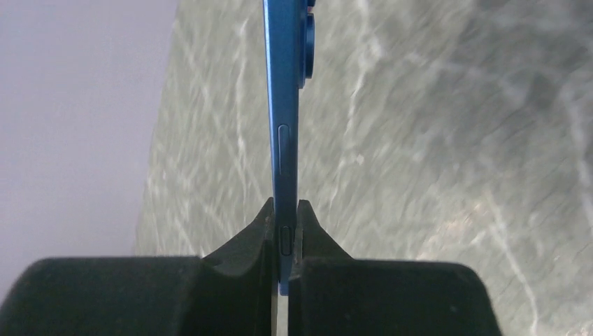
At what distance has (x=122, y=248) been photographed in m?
0.85

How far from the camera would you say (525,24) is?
17.3 cm

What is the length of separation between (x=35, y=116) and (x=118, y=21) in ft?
0.69

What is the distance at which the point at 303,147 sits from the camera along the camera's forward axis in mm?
313

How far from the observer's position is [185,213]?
1.810 ft

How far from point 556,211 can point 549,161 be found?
0.095 feet

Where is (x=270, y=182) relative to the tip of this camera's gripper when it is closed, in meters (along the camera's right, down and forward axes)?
(-0.032, 0.000, 0.211)

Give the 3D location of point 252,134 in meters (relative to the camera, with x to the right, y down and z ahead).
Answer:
(-0.062, -0.039, 0.376)

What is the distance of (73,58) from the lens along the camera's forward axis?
1.522ft

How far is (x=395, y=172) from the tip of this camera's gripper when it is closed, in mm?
123

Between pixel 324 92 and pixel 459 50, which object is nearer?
pixel 459 50

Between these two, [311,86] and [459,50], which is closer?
[459,50]

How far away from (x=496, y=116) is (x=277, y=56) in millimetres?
175

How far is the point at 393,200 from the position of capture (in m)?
0.24

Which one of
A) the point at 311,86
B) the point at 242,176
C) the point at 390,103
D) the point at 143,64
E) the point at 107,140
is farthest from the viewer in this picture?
the point at 107,140

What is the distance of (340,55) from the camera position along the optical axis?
268 mm

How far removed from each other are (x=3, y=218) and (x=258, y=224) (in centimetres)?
74.8

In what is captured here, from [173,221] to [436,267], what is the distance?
2.081 ft

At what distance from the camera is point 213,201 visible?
46.8 cm

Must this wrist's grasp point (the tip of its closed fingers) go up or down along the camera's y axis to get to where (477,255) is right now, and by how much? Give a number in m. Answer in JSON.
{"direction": "down", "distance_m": 0.041}

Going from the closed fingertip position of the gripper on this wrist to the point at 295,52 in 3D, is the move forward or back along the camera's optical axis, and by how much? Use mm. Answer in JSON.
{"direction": "back", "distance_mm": 82}

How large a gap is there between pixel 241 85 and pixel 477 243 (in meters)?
0.31

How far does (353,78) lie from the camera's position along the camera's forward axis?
261 millimetres

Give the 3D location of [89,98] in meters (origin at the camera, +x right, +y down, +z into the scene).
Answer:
(-0.366, -0.118, 0.518)

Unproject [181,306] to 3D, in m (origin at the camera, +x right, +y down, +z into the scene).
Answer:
(-0.012, 0.014, 0.031)

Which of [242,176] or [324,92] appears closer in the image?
[324,92]

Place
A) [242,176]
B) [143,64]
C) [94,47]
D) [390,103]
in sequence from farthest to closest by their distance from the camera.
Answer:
[143,64] → [94,47] → [242,176] → [390,103]
